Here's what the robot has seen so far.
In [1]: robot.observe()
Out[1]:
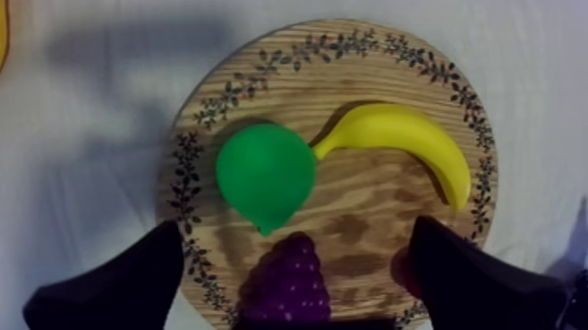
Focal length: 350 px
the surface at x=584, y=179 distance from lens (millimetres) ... 367
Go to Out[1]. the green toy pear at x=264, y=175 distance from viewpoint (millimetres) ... 228
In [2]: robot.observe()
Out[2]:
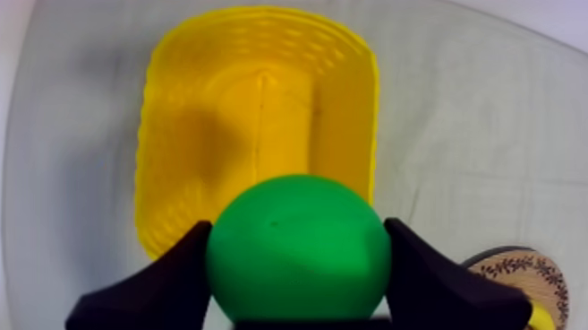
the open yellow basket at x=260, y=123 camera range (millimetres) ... 369
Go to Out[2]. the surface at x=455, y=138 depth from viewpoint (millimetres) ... 390
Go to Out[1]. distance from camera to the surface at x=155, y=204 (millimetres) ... 268
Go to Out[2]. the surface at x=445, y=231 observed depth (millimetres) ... 388
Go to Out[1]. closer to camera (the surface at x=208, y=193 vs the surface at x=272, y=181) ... surface at x=272, y=181
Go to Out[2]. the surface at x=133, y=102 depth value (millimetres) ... 365
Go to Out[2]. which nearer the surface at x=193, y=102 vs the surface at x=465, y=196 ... surface at x=193, y=102
